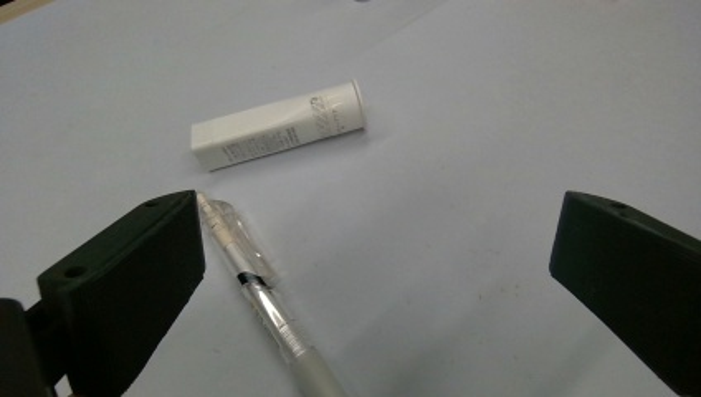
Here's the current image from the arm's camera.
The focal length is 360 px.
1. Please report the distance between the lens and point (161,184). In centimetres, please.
Approximately 19.4 cm.
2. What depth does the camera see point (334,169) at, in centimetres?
18.6 cm.
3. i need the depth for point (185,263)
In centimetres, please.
Close to 8.3 cm.
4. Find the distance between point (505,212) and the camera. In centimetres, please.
16.2 cm from the camera.
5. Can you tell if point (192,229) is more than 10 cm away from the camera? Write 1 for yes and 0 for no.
0
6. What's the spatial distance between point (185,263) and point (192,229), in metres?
Just about 0.008 m.
